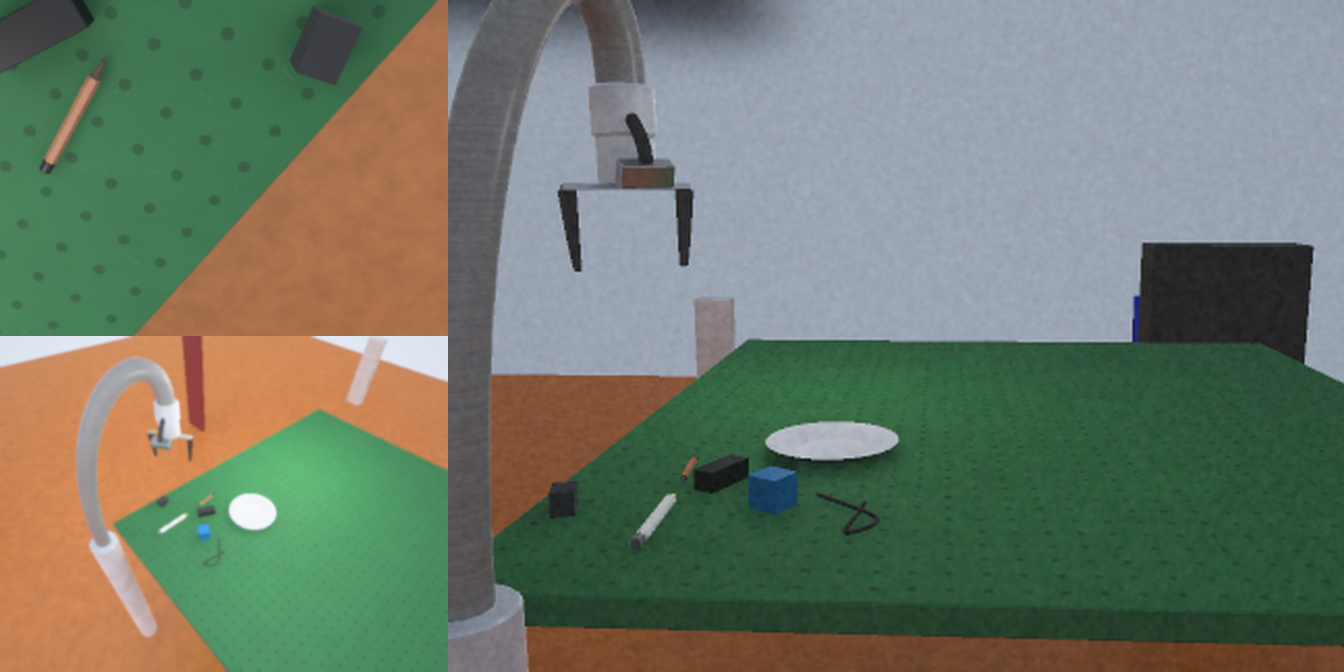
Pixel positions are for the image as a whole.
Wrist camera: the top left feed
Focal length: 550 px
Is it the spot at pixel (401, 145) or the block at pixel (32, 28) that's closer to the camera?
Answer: The block at pixel (32, 28), by the look of it.
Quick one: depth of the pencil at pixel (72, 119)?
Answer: I'd estimate 35.4 centimeters.
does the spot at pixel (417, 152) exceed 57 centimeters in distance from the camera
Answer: Yes
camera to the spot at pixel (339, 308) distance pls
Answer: Roughly 153.6 centimeters.
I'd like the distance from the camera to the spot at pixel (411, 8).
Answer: Its depth is about 34.1 centimeters.
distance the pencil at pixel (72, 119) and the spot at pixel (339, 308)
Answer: The distance is about 131.3 centimeters.
